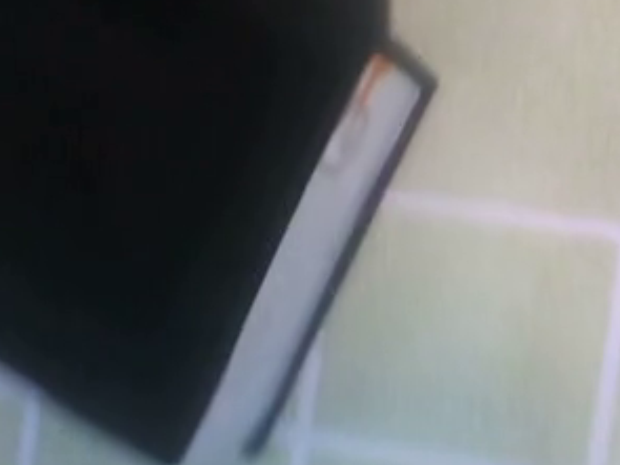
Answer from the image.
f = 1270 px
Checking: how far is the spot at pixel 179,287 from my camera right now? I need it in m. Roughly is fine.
0.18 m.
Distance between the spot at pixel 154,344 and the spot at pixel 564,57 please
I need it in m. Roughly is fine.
0.08 m.
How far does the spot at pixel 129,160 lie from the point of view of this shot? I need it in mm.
184 mm.
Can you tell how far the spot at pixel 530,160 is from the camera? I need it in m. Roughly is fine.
0.20 m.
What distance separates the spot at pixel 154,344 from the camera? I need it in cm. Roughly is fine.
18 cm.
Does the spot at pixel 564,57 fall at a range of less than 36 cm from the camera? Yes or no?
Yes.
